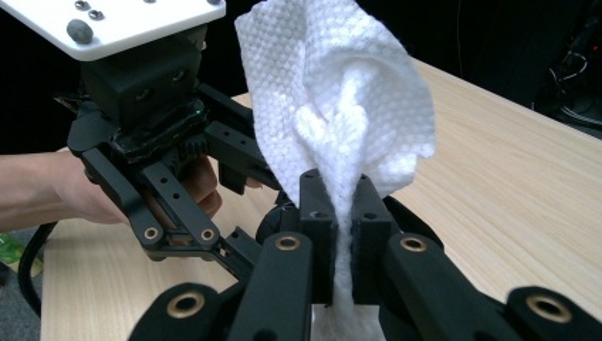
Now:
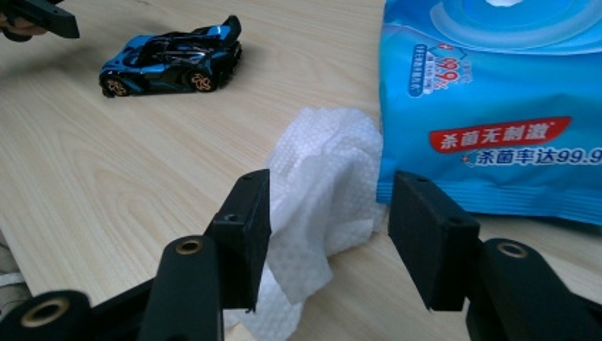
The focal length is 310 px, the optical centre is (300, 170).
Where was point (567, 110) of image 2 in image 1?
out of view
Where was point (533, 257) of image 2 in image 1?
on the gripper
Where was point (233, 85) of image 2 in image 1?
out of view
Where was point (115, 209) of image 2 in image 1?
out of view
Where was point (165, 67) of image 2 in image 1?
out of view
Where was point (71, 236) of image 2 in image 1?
out of view
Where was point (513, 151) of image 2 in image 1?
out of view
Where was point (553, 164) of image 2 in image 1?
out of view
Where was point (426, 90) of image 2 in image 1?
out of view
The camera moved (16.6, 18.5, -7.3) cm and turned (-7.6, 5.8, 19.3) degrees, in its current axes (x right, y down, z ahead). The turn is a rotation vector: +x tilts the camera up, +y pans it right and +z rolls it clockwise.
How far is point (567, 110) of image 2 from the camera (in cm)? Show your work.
Same point in image 1: out of view, so can't triangulate
Depth ≈ 11.9 cm
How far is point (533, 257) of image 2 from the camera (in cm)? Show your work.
Same point in image 1: it moves with the camera, so can't triangulate
Depth ≈ 6.3 cm
